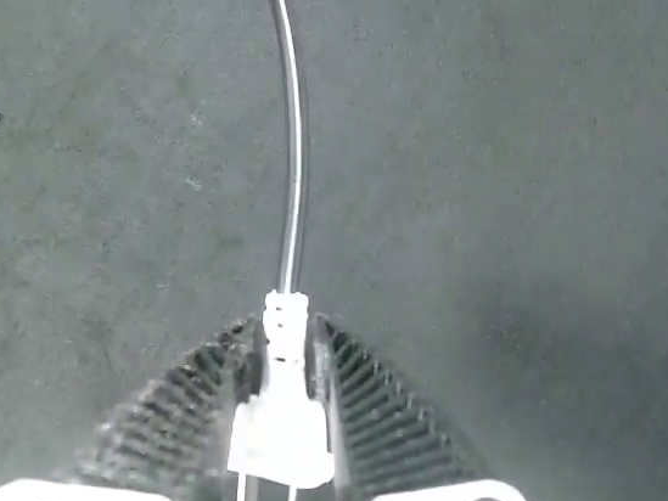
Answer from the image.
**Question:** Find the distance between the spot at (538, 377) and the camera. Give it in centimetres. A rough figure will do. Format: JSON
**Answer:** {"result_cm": 24}

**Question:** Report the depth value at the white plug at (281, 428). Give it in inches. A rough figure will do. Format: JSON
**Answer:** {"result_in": 5}

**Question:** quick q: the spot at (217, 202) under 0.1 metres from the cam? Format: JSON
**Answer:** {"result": false}

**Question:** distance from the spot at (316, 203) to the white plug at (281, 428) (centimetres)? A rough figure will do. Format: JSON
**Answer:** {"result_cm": 14}

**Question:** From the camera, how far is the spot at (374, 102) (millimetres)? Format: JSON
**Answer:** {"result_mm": 249}

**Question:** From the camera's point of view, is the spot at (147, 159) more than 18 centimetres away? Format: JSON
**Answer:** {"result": true}

